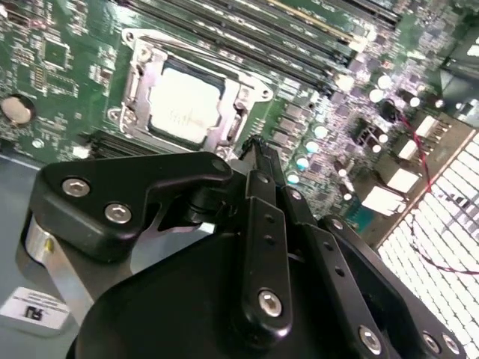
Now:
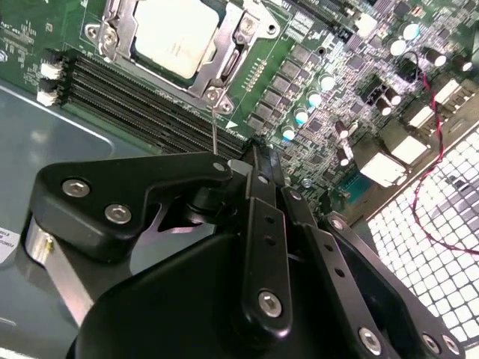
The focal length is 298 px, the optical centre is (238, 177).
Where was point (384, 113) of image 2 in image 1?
[375, 150]
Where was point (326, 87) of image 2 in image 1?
[320, 134]
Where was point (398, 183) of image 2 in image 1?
[399, 211]
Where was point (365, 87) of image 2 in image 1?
[355, 130]
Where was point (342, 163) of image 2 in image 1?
[345, 197]
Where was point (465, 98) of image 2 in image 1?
[444, 129]
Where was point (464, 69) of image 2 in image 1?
[437, 106]
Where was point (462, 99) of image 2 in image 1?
[441, 130]
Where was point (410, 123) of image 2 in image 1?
[399, 155]
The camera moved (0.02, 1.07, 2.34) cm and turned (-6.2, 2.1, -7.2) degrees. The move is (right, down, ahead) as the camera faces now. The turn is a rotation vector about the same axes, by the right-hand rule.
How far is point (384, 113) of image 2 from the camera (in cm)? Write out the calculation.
Match in image 1: (375, 150)
Lens distortion: small
Without the rotation = (375, 150) rotated by (6.2, -2.1, 7.2) degrees = (368, 135)
Parallax in y = 135 − 113 = 22 px
Pixels from centre = 135 − 177 = -42 px
Depth = (focal length × move down − pixels from centre × move ahead) ÷ parallax = (298 × 1.07 − (-42) × 2.34) ÷ 22 = (318.86 − (-98.28)) ÷ 22 = 417.14 ÷ 22 = 19.0 cm
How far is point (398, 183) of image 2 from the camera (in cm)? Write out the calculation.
Match in image 1: (399, 211)
Lens distortion: small
Without the rotation = (399, 211) rotated by (6.2, -2.1, 7.2) degrees = (380, 197)
Parallax in x = 380 − 398 = -18 px
Pixels from centre = 380 − 238 = 142 px
Depth = (focal length × move right − pixels from centre × move ahead) ÷ parallax = (298 × 0.02 − 142 × 2.34) ÷ (-18) = (5.96 − 332.28) ÷ (-18) = -326.32 ÷ (-18) = 18.1 cm
